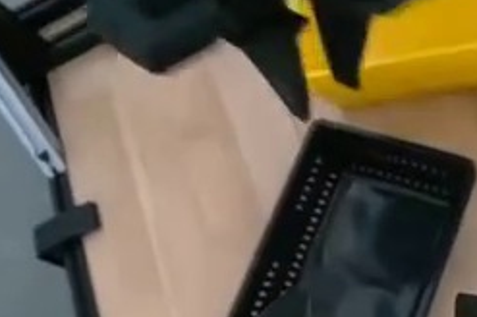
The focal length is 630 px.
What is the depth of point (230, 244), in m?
0.48
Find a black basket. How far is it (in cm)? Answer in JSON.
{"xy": [364, 267], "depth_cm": 44.3}
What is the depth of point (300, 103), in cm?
33.2
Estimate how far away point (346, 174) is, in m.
0.46
